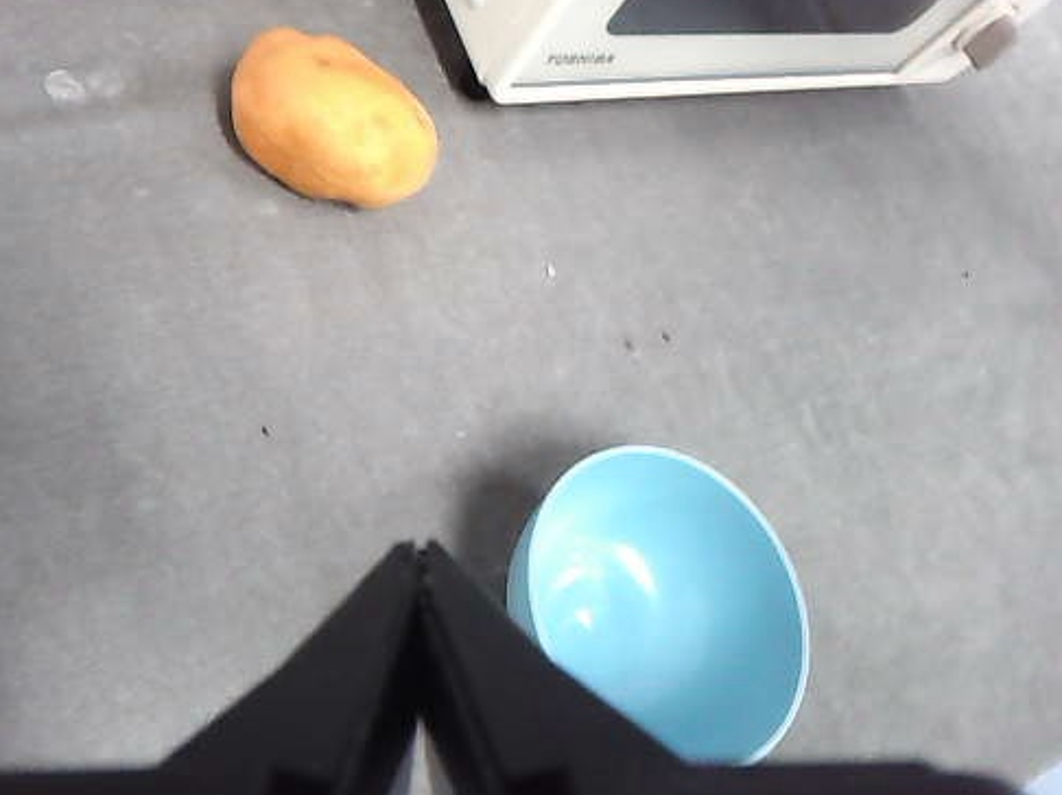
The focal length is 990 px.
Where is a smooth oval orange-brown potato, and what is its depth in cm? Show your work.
Pixel: (320, 112)
Endpoints: (243, 57), (416, 190)
Apparent size = √((416 - 243)² + (190 - 57)²) = 218 px
Physical size ≈ 9.3 cm
Depth = focal length × physical size / apparent size = 990 × 9.3 / 218 = 42.2 cm
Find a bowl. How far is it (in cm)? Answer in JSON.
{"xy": [650, 579], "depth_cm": 41.6}
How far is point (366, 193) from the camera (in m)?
0.429
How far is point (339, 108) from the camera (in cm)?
41.0
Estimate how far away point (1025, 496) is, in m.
0.547
